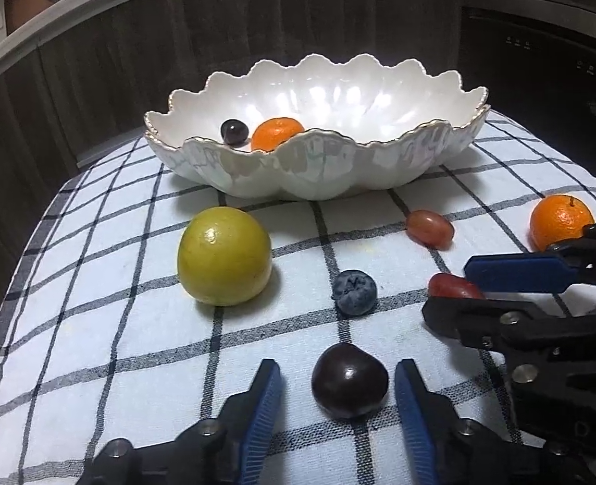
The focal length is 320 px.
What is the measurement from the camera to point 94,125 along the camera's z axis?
1.999ft

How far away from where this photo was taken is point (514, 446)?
5.4 centimetres

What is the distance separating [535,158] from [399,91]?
0.161 m

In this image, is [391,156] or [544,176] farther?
[544,176]

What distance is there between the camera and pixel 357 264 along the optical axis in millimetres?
170

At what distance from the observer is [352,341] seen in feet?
0.440

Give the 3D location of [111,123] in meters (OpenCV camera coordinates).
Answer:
(-0.440, -0.289, 0.624)

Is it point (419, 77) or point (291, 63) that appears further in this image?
point (291, 63)

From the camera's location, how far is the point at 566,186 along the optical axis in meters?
0.202

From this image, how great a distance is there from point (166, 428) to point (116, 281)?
0.111 m

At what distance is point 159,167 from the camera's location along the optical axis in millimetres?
309

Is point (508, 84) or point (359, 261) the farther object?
point (508, 84)

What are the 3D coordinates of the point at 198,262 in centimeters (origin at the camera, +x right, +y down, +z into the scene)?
(-4.3, 0.8, 13.5)

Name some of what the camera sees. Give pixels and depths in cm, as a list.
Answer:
- scalloped bowl (320, 170): 16.2 cm

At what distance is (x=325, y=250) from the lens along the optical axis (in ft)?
0.600

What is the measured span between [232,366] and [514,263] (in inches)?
5.26

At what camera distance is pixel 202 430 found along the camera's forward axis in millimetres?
72

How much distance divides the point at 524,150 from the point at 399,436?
301mm
